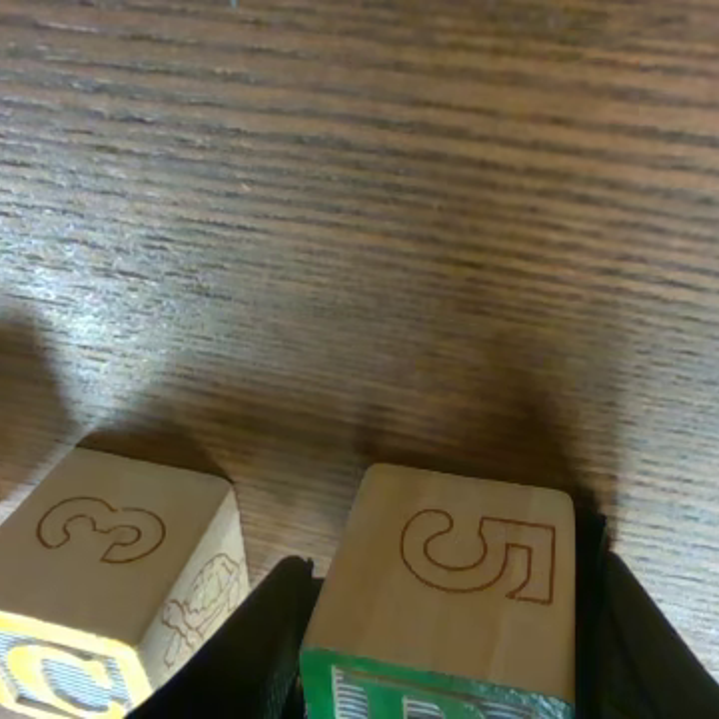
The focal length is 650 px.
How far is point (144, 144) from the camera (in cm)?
7.5
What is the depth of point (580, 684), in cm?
7.8
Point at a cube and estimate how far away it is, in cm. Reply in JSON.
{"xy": [440, 638], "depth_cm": 7.3}
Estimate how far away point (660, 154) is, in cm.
6.4
